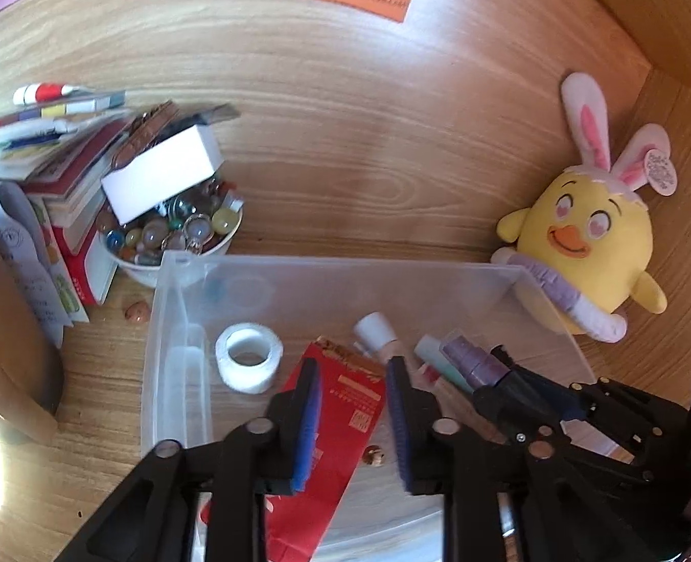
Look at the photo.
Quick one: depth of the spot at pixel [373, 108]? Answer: Approximately 22.6 centimetres.
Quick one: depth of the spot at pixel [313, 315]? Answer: Approximately 20.1 centimetres.
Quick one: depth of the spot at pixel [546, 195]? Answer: Approximately 28.0 centimetres.
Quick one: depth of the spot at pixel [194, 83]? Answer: Approximately 17.9 centimetres.
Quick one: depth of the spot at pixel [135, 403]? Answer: Approximately 15.1 centimetres.
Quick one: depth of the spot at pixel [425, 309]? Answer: Approximately 22.8 centimetres.
